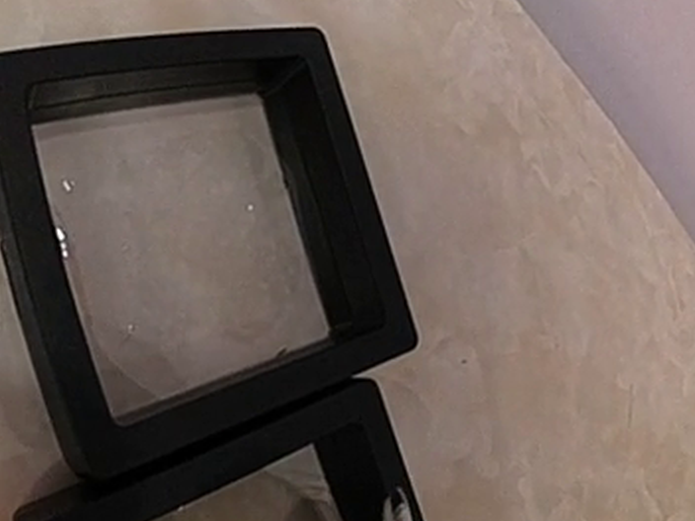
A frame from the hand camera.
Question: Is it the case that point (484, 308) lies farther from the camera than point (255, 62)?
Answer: Yes

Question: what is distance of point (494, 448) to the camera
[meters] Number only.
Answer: 0.167

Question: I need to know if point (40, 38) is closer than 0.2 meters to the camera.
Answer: Yes

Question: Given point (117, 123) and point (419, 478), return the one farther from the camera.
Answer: point (419, 478)

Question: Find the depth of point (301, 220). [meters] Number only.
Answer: 0.140

